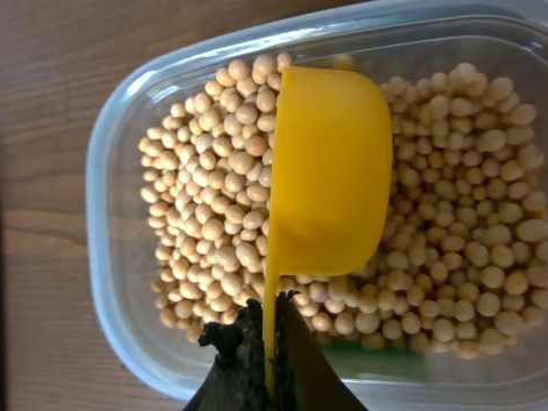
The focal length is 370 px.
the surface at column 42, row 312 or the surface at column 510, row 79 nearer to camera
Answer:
The surface at column 510, row 79
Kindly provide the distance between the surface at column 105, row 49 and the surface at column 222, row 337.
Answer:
203 mm
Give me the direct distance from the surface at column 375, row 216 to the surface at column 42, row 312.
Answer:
228 mm
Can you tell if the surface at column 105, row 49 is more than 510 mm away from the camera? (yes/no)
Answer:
No
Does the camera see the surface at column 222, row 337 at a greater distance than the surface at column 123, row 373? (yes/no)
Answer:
No
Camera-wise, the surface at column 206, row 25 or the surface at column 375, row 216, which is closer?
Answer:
The surface at column 375, row 216
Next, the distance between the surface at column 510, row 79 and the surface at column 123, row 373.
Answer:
233 mm
